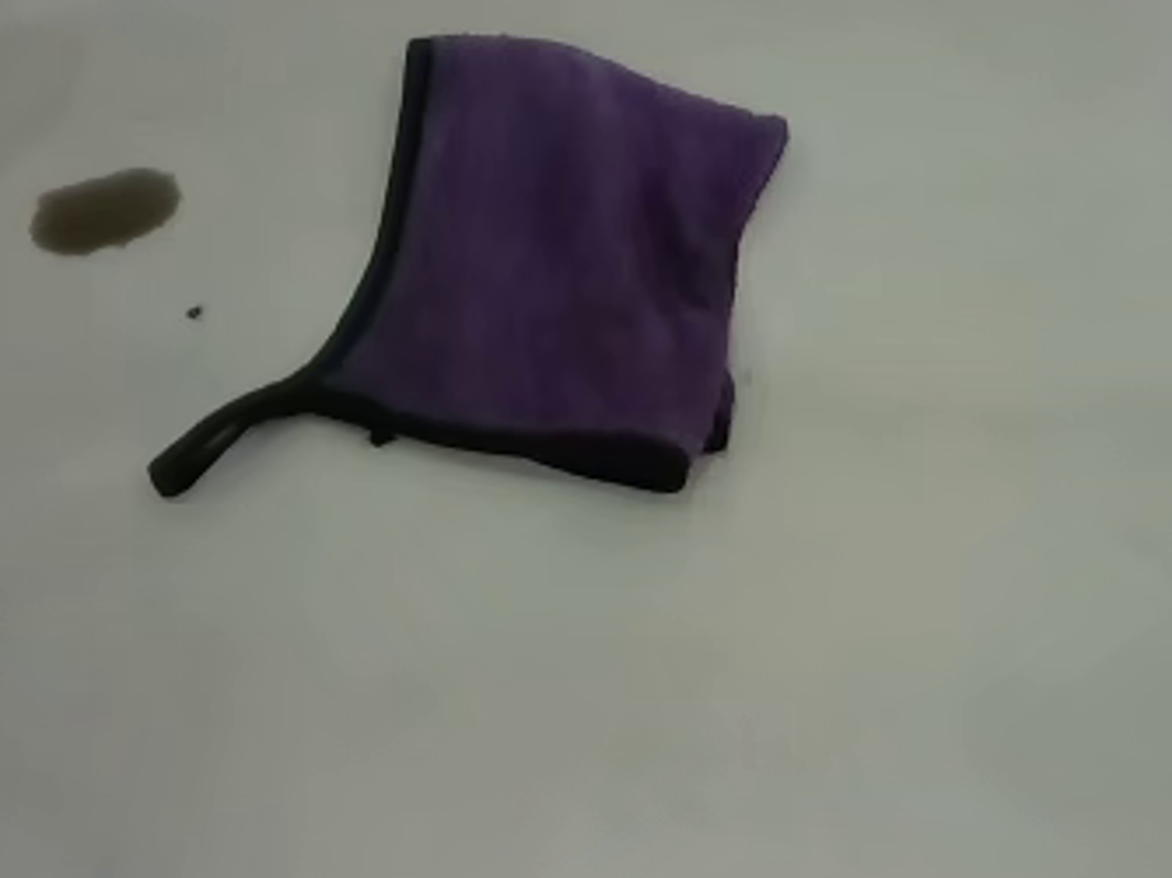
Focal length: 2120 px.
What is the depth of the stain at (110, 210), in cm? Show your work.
Real size ≈ 4.2 cm
Edges: (31, 233), (179, 191)
Apparent size = √((179 − 31)² + (233 − 191)²) = 154 px
Distance from the camera = focal length × real size / apparent size = 2120 × 4.2 / 154 = 57.8 cm
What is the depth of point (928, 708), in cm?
50.7
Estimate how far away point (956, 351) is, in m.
0.558
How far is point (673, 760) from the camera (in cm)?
50.3
